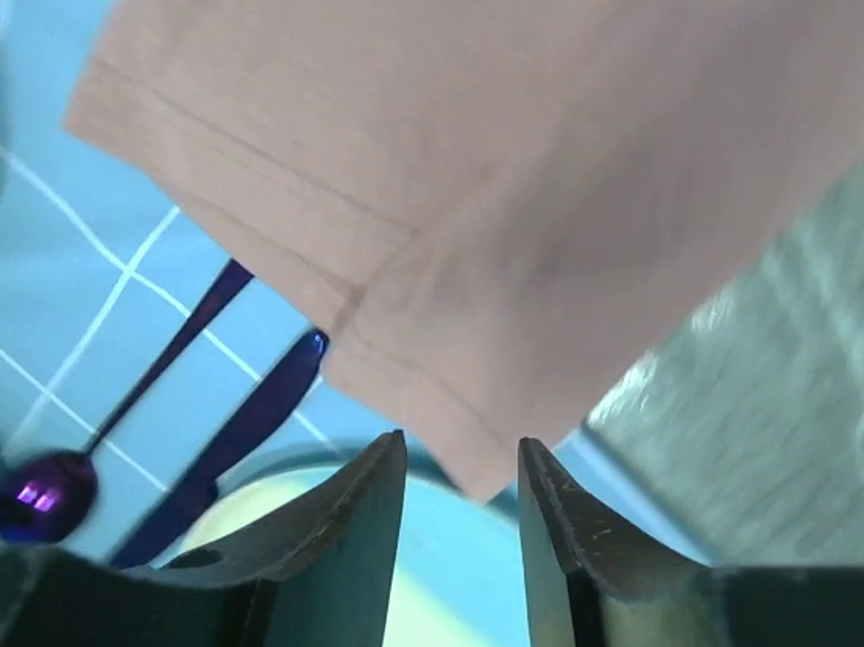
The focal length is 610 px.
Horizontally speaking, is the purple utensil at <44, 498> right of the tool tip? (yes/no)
No.
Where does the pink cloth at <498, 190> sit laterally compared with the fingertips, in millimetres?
right: 9
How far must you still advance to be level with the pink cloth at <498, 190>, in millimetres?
100
